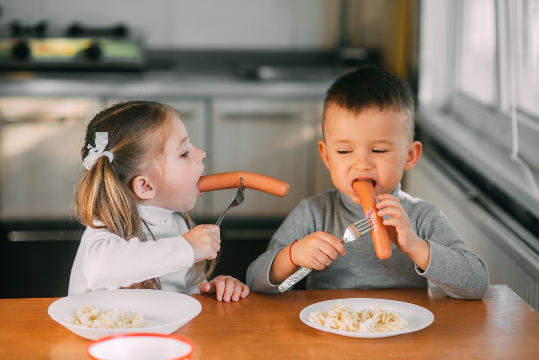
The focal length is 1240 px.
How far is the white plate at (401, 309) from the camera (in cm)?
195.1
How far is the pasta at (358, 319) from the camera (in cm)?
189.2
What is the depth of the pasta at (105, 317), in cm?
187.3
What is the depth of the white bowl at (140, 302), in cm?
195.7
